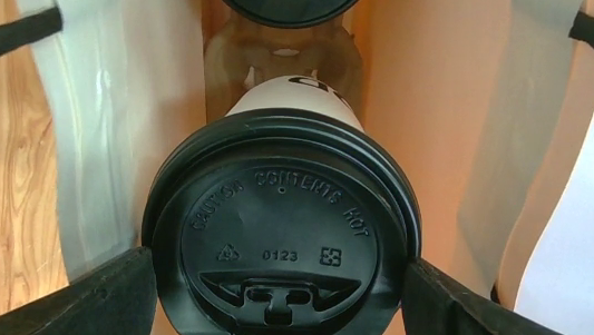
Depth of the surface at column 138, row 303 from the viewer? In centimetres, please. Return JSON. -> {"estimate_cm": 13}
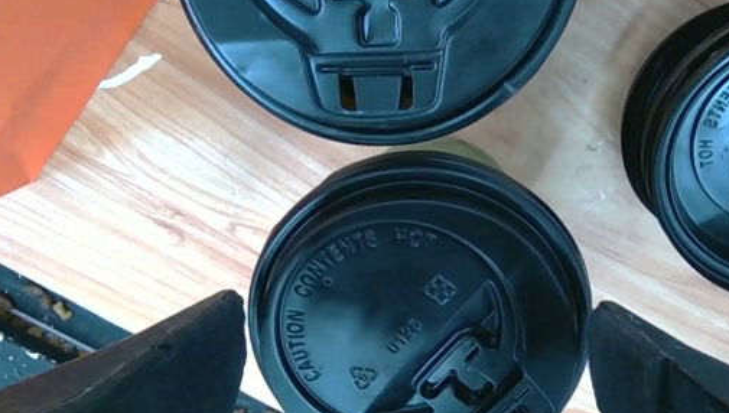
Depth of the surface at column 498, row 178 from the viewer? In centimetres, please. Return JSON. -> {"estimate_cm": 14}
